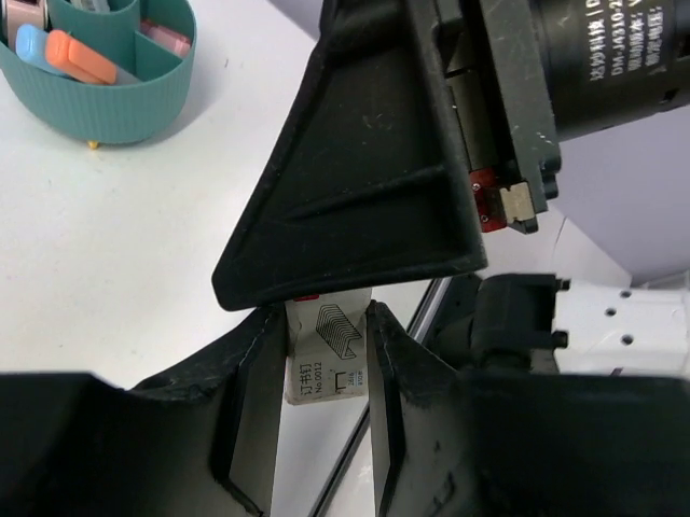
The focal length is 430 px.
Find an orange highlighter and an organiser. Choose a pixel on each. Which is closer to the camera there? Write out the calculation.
Orange highlighter: pixel (68, 54), depth ≈ 27.4 cm
Organiser: pixel (127, 113), depth ≈ 33.7 cm
Comparison: 27.4 < 33.7
Closer: orange highlighter
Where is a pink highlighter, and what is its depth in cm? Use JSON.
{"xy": [170, 40], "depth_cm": 34.6}
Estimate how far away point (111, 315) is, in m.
0.340
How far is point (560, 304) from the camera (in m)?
0.322
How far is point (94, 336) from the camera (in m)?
0.330
